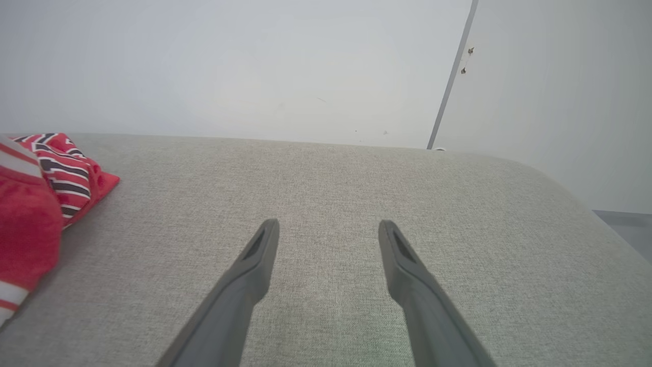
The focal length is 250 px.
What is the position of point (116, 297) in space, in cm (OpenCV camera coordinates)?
(-13.1, 5.9, 15.3)

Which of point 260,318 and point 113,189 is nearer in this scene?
point 260,318

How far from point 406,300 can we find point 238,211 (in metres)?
0.175

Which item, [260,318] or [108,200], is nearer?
[260,318]

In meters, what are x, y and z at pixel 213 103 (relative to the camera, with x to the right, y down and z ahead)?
(-0.227, -0.202, 0.504)

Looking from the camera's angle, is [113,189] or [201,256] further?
[113,189]

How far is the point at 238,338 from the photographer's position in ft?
0.221

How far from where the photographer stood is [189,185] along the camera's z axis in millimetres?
245

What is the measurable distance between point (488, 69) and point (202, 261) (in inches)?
24.55

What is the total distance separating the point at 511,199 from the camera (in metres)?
0.274

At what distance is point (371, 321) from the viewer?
15.3cm

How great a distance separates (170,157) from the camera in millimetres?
294

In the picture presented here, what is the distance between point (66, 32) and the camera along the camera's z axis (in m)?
0.423

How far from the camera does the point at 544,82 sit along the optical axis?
20.18 inches

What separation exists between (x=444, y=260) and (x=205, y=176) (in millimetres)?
240

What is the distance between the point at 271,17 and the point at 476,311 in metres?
0.498

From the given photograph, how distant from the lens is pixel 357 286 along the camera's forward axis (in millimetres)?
170

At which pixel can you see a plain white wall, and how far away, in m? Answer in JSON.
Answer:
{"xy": [255, 67], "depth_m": 0.463}

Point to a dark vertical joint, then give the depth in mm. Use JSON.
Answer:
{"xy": [449, 87], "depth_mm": 503}
